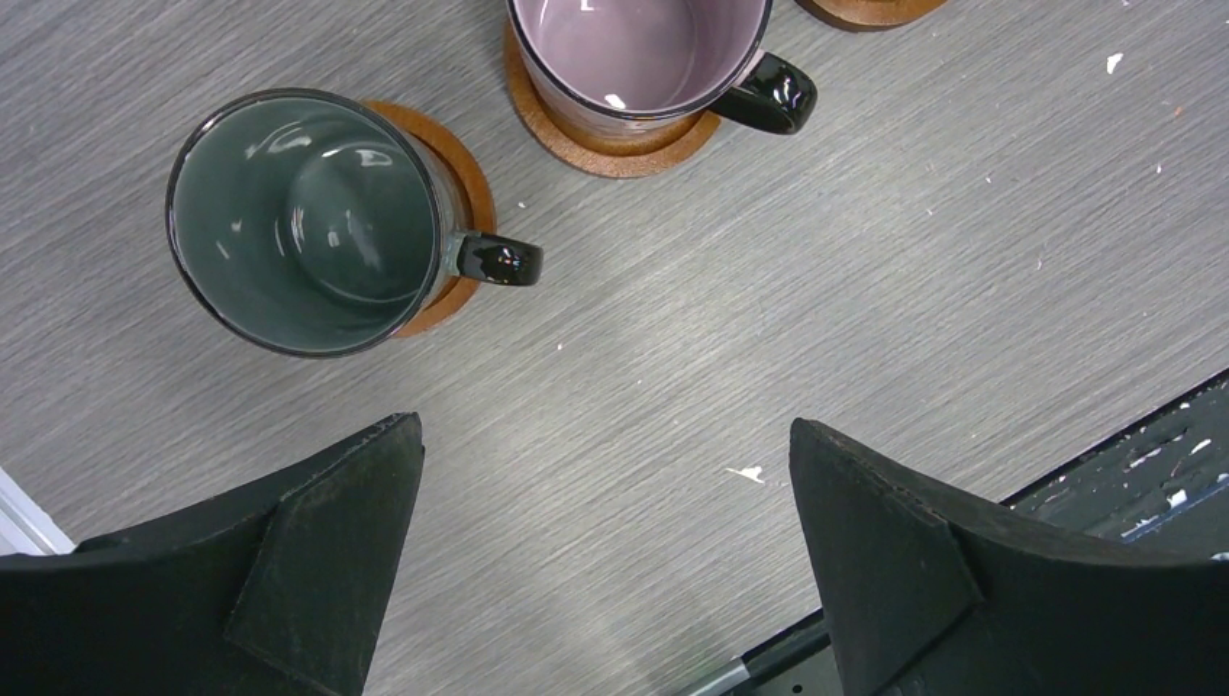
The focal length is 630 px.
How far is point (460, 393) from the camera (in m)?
0.324
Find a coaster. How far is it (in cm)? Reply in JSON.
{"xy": [607, 158], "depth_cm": 29.3}
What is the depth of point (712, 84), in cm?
21.5
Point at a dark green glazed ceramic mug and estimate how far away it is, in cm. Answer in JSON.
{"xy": [322, 245], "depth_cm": 28.7}
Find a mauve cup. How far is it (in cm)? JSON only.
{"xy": [634, 61], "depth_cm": 28.7}
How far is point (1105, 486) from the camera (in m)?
0.368
